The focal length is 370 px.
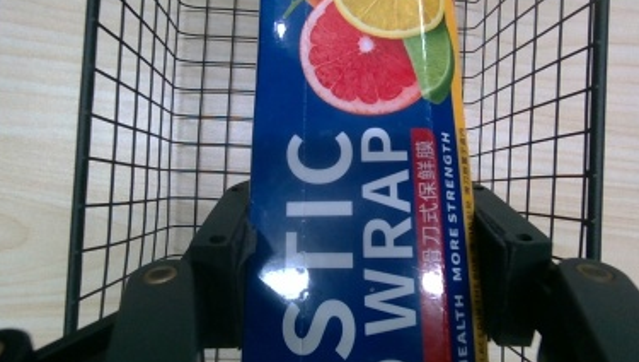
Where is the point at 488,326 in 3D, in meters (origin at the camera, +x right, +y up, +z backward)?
(0.032, -0.028, -0.071)

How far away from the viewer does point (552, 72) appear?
0.192m

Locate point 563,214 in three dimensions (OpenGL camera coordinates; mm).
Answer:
(126, -17, -191)

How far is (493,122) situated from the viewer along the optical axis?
0.563ft

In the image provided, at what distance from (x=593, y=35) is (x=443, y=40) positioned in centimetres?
6.8

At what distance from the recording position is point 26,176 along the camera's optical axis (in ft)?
0.543

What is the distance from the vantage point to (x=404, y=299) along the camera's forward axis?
64 mm

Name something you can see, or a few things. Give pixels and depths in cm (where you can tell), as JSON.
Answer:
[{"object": "basket", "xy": [128, 106]}, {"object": "box", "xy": [358, 190], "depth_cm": 6.8}]

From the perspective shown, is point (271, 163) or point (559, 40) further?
point (559, 40)

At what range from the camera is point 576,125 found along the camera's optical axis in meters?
0.192

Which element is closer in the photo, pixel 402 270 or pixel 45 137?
pixel 402 270

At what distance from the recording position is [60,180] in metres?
0.167

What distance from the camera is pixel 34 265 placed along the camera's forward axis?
165 millimetres

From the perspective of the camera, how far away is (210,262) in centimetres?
6.5

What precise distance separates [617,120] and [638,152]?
0.021 metres

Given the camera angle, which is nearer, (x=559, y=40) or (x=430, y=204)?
(x=430, y=204)

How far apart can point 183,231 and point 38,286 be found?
0.226ft

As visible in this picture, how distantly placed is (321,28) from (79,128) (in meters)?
0.071
